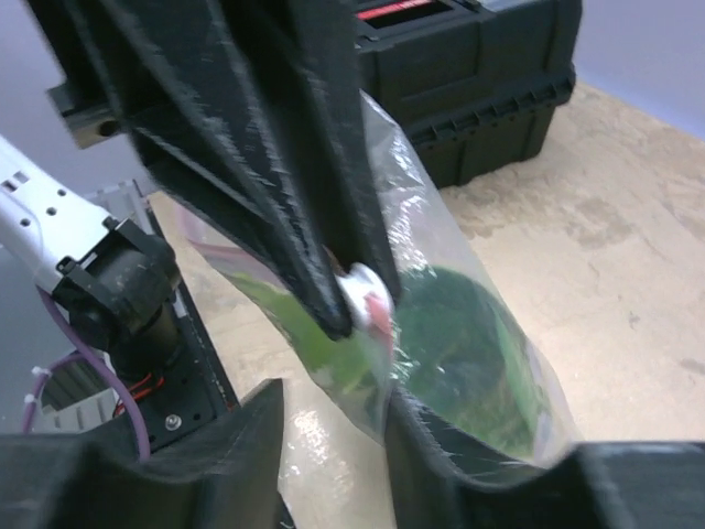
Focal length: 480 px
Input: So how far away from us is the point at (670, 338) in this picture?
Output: 45.5 centimeters
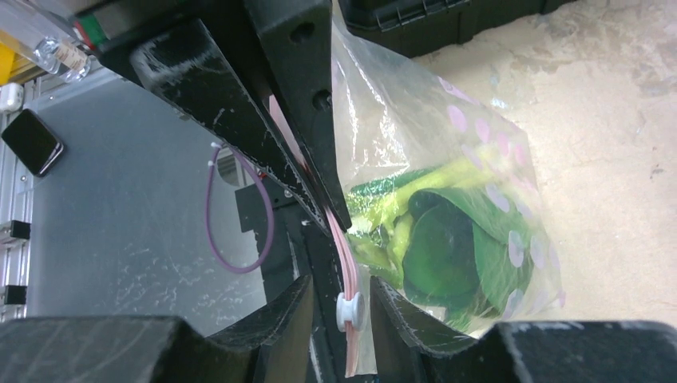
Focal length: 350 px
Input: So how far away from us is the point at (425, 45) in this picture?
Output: 48.2 centimeters
